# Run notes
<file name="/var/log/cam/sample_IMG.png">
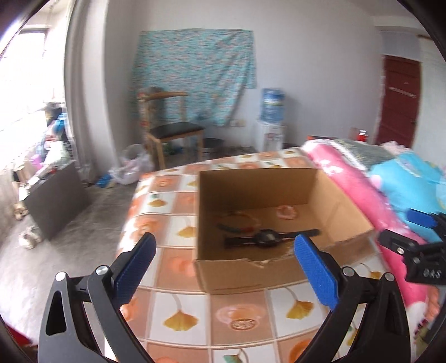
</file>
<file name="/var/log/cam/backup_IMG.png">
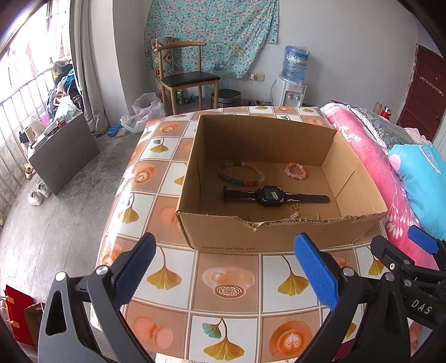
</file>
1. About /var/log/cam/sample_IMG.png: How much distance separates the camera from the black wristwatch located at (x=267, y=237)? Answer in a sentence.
The z-distance from the camera to the black wristwatch located at (x=267, y=237) is 0.32 m.
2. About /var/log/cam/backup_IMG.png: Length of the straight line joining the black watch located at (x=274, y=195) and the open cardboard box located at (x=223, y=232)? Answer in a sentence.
The segment joining the black watch located at (x=274, y=195) and the open cardboard box located at (x=223, y=232) has a length of 0.15 m.
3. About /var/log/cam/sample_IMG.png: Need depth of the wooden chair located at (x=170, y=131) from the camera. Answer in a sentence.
The picture puts the wooden chair located at (x=170, y=131) at a depth of 1.21 m.
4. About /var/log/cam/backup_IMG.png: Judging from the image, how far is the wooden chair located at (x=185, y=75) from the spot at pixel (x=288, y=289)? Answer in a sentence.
Measured point to point, the wooden chair located at (x=185, y=75) and the spot at pixel (x=288, y=289) are 1.43 m apart.
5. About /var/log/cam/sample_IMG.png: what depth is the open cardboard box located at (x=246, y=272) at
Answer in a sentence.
The camera sees the open cardboard box located at (x=246, y=272) at a depth of 0.20 m.
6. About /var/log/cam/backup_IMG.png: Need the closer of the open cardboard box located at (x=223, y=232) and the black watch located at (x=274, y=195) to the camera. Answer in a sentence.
Of the open cardboard box located at (x=223, y=232) and the black watch located at (x=274, y=195), the lower depth value goes to the open cardboard box.
